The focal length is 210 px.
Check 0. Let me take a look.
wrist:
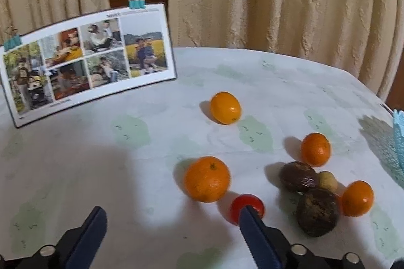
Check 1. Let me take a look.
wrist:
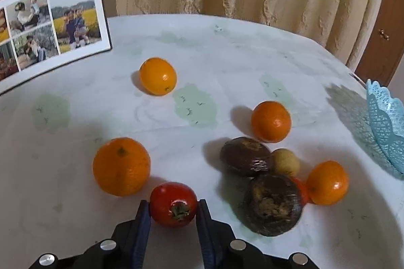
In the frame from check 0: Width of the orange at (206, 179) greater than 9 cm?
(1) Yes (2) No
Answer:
2
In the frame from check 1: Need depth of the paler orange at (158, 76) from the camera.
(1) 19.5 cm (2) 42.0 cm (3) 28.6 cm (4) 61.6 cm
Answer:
1
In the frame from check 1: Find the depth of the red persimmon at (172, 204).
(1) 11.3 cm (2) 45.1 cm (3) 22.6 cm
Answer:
1
